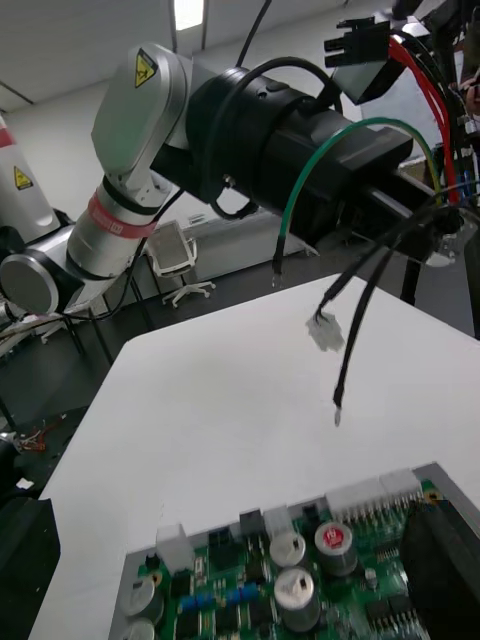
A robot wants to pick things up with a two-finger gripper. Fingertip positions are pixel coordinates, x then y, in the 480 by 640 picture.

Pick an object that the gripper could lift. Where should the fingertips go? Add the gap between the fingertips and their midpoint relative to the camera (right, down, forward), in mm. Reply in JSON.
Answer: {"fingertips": [[169, 521], [195, 596]], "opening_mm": 55, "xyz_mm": [-29, 127, 211]}

